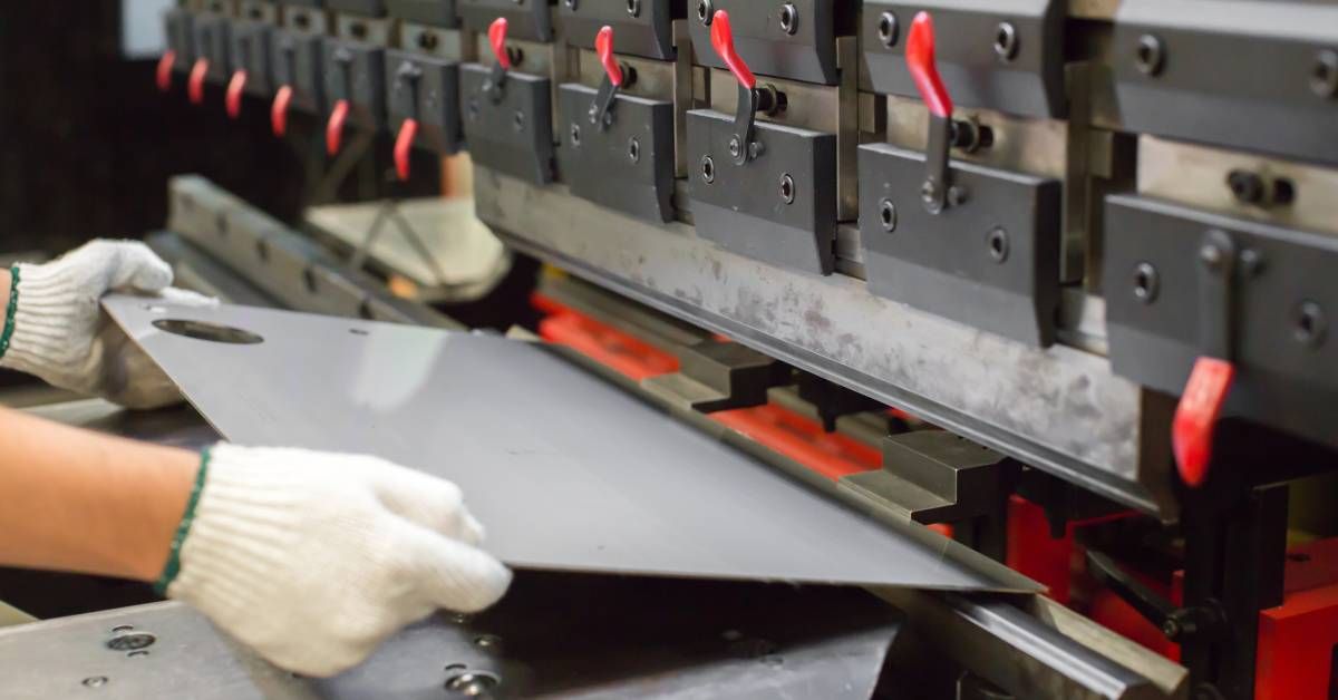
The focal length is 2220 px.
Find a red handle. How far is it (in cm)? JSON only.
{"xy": [1199, 418], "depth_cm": 115.9}
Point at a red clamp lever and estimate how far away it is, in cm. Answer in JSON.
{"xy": [1209, 363], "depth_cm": 115.6}
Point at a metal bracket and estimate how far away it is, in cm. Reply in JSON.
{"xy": [963, 242], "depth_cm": 130.9}
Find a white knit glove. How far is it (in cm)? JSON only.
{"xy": [328, 554], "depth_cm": 119.6}
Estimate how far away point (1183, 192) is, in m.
1.180
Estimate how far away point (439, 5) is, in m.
2.005
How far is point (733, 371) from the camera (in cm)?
172.1
